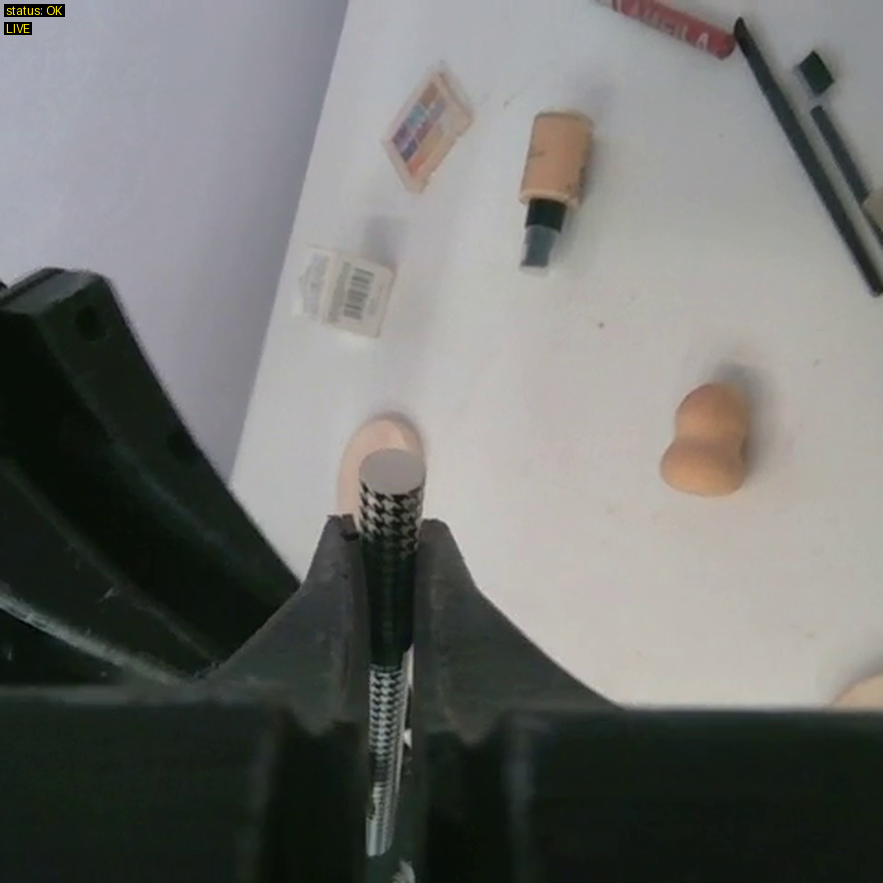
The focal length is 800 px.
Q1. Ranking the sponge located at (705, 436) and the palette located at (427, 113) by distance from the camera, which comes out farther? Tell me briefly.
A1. The palette, I'd say.

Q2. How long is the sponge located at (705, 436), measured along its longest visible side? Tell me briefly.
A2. 0.053m or so.

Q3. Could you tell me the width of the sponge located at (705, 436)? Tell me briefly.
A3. 0.034m or so.

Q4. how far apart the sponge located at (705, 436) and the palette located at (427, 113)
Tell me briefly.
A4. The distance is about 0.379m.

